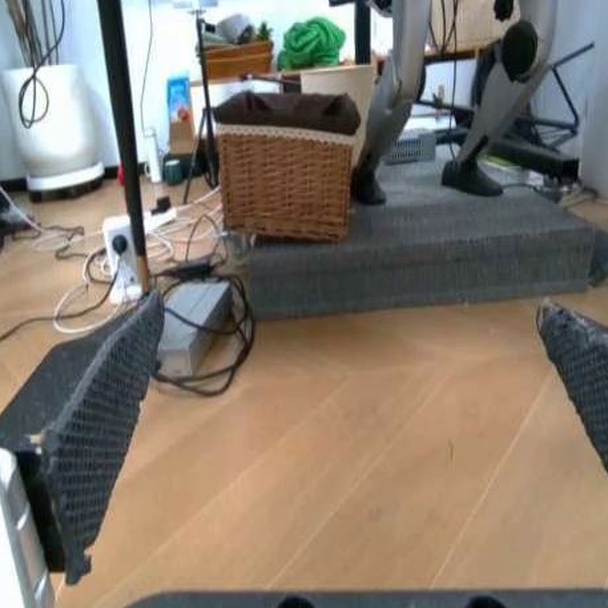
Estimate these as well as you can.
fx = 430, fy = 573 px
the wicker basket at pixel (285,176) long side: 11 in.
